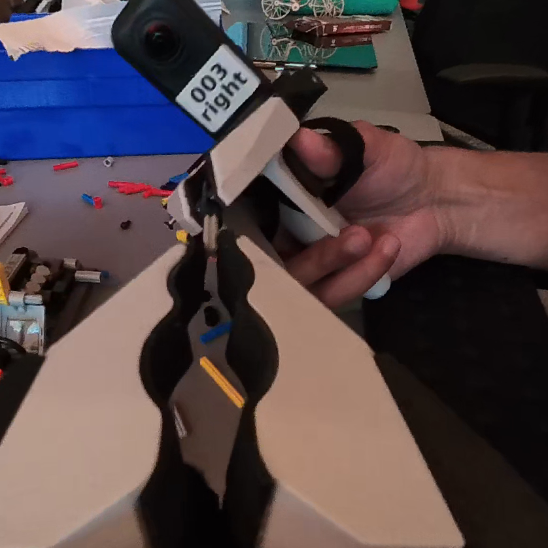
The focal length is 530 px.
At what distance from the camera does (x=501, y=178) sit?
12.63 inches

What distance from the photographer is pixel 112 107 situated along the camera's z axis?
1.615 ft

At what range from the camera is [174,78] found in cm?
29.0

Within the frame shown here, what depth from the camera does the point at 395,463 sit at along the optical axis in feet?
0.25

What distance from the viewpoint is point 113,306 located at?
105mm

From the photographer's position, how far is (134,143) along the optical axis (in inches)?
20.45

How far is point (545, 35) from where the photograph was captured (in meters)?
1.12
